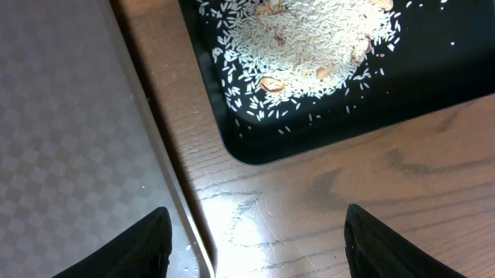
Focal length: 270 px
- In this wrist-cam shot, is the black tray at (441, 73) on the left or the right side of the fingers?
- Hmm, right.
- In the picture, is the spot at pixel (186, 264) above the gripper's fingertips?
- No.
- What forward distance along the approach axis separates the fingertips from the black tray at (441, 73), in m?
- The black tray at (441, 73) is 0.164 m ahead.
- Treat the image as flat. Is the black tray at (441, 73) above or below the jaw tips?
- The black tray at (441, 73) appears above the jaw tips in the image.
